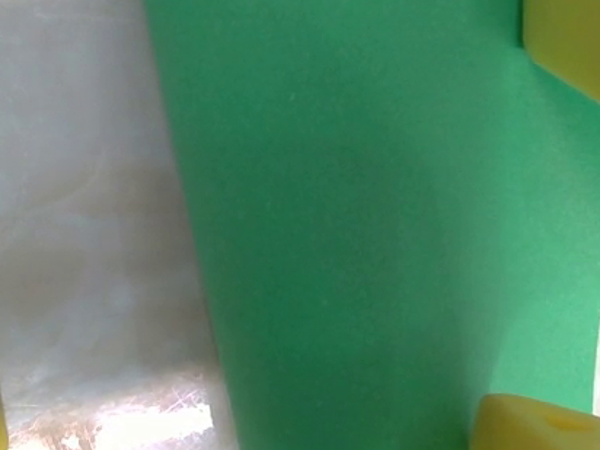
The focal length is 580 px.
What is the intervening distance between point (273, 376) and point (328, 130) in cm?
4.0

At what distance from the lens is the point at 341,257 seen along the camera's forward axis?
9.2cm

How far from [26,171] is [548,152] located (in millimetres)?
86

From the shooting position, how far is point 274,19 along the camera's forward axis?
0.080 meters

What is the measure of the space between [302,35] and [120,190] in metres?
0.036

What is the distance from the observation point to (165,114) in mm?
88

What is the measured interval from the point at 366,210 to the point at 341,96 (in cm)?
1.8

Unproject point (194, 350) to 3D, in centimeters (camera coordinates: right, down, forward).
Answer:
(-1.9, 2.2, 9.9)

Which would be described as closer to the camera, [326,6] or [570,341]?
[326,6]

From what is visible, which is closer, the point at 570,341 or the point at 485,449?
the point at 485,449

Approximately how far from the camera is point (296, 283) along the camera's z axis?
9.1 centimetres

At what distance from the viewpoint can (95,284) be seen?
0.090 metres

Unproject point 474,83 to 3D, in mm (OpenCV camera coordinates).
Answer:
(27, -22, 94)

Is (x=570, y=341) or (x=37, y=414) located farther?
(x=570, y=341)

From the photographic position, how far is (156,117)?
0.087m

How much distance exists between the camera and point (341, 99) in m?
0.086

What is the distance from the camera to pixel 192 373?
0.100m

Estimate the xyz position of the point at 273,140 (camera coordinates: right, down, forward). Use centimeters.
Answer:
(-0.4, -1.2, 8.4)

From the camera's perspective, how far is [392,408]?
0.102 metres

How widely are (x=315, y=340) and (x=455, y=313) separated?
26mm

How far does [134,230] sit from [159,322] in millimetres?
17
